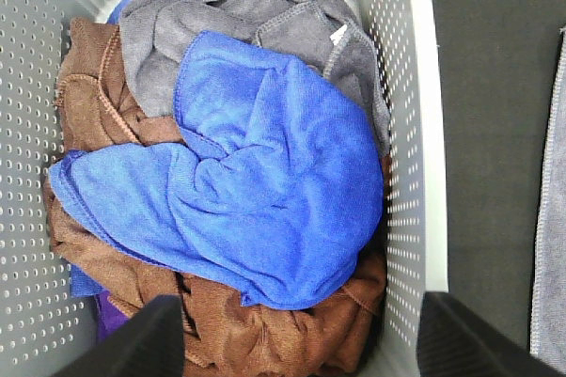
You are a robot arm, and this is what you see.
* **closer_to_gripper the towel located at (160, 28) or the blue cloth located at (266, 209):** The blue cloth.
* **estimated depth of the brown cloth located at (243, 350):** 32.6 cm.
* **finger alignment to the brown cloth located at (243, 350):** Left: 3.7 cm / down: 13.8 cm.
